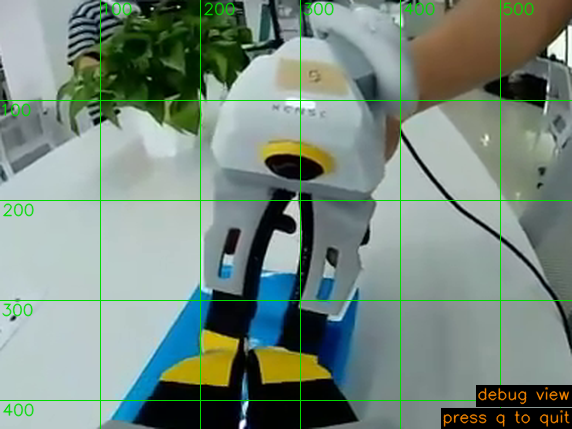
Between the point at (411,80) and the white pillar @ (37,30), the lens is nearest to the point at (411,80).
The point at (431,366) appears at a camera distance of 8.3 inches.
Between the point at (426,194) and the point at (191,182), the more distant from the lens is the point at (191,182).
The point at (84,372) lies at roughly 8.3 inches from the camera.
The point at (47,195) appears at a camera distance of 20.5 inches.
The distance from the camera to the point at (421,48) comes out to 7.4 inches.
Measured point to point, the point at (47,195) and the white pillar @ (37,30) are 109.7 inches apart.
